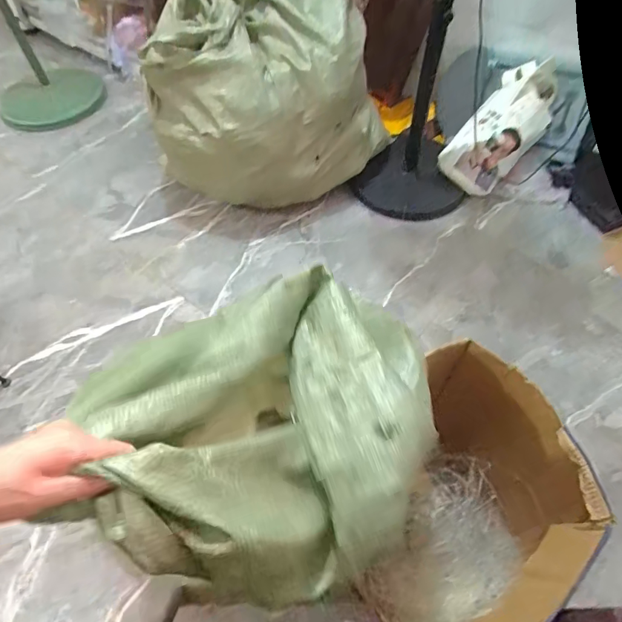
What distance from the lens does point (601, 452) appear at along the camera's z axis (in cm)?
105.4

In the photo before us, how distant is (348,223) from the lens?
4.886 ft

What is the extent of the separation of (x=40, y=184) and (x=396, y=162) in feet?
4.662

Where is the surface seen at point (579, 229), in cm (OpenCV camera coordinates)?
(89.7, -27.4, 148.7)

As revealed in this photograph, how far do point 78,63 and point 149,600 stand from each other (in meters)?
2.242

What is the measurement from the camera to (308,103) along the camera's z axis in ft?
4.099

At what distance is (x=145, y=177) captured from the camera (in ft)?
5.488

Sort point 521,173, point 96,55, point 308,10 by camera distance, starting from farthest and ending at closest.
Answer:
point 96,55
point 521,173
point 308,10

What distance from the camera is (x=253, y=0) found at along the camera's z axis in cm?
132.0

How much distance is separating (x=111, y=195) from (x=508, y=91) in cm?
141.5

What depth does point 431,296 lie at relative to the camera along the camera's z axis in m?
1.320

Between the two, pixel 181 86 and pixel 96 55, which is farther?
pixel 96 55

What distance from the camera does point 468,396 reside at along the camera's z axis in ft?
2.998

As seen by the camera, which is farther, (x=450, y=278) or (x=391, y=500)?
(x=450, y=278)

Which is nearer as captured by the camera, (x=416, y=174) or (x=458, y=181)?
(x=458, y=181)

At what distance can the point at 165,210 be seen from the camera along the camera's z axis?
1524 mm

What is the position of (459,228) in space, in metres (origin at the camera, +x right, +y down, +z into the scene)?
(0.492, -0.274, 1.473)

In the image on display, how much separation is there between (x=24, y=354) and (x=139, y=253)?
442mm

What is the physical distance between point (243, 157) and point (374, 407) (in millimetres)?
992

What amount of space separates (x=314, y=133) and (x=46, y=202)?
0.993 meters

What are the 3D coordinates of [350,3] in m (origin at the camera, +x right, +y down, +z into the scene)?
(0.127, -0.999, 1.443)

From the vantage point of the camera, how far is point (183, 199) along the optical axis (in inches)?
60.29

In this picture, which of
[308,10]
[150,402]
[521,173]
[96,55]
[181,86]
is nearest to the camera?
[150,402]
